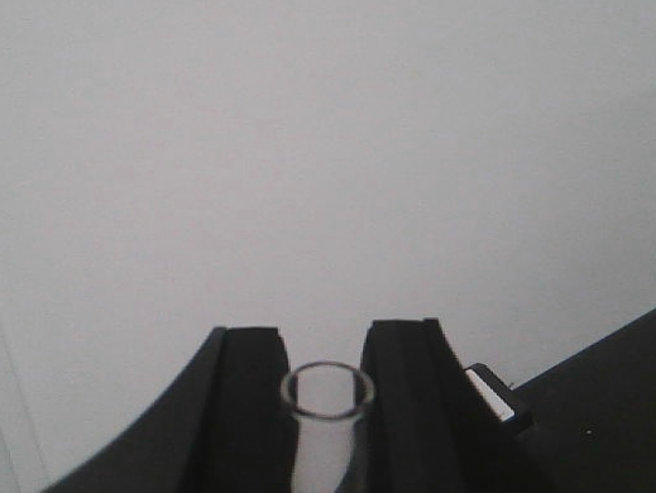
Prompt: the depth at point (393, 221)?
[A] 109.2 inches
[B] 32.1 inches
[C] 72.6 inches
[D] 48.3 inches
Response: B

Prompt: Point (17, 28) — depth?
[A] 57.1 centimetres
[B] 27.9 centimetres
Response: A

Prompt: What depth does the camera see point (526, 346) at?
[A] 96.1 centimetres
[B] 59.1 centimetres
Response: A

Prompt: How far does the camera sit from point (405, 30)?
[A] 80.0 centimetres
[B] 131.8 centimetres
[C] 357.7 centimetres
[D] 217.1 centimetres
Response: A

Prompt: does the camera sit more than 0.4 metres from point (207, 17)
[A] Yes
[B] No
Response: A

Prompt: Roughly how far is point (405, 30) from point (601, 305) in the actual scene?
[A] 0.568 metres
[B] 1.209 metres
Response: A

